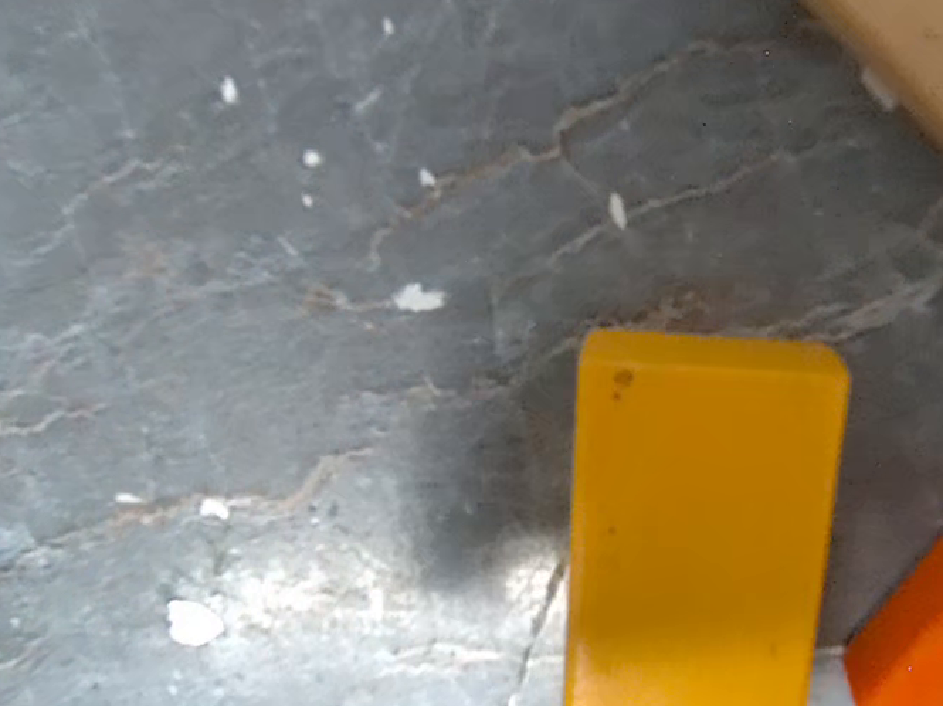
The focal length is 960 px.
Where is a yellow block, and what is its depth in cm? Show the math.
Pixel: (704, 420)
Endpoints: (567, 687), (804, 705)
Size in the image = sqrt((804 - 567)**2 + (705 - 687)**2) = 238 px
Physical size ~ 2.8 cm
Depth = focal length * physical size / size in the image = 960 * 2.8 / 238 = 11.3 cm
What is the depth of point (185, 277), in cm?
12.0
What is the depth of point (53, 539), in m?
0.133
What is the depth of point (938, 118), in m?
0.098
